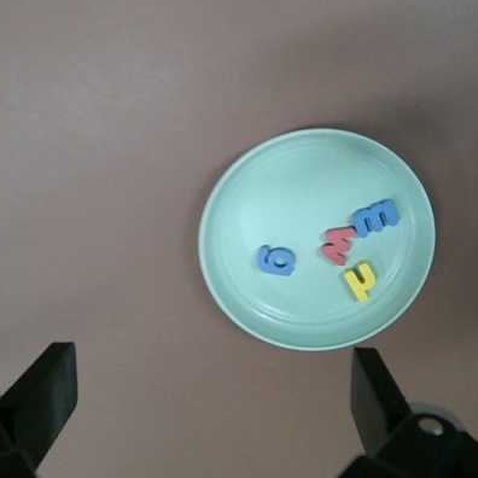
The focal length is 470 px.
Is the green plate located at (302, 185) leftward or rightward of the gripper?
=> right
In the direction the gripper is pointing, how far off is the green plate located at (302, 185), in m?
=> 0.247 meters
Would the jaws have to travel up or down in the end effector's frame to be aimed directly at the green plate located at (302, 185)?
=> up
